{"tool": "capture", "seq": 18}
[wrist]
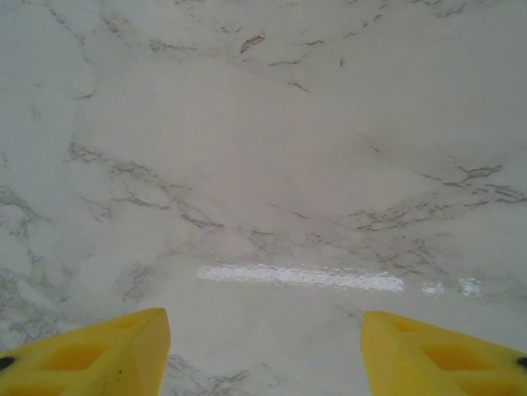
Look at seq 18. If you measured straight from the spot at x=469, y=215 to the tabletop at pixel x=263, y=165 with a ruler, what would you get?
4.3 inches
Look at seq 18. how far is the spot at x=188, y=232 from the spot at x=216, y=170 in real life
1.9 inches
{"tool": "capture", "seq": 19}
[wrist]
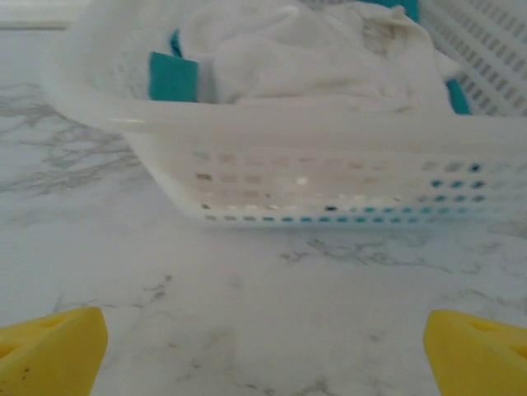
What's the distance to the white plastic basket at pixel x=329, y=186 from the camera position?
5.9 inches
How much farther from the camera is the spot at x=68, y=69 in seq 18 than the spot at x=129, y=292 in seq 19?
1.6 inches
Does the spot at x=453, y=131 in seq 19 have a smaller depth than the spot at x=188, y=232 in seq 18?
yes
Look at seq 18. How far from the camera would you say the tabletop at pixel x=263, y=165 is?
7.3 inches
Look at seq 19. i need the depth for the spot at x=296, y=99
6.9 inches
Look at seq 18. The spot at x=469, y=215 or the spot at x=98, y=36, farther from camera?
the spot at x=98, y=36
